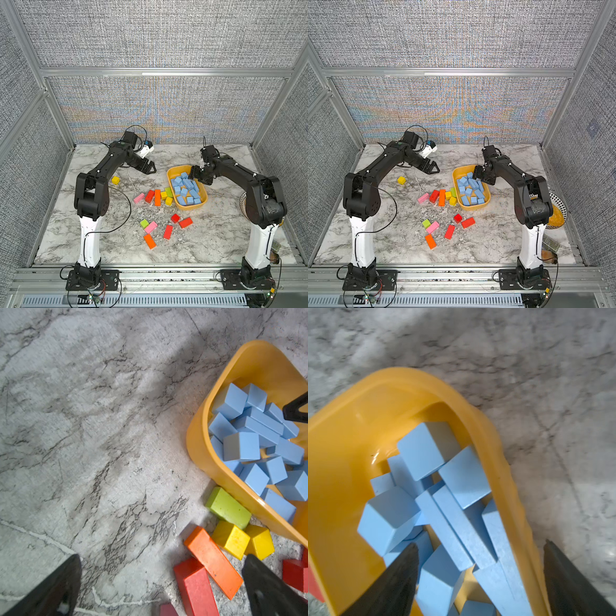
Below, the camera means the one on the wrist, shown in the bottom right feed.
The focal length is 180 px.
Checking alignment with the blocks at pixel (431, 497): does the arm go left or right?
Left.
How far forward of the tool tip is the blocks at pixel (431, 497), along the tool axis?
~3.6 centimetres.
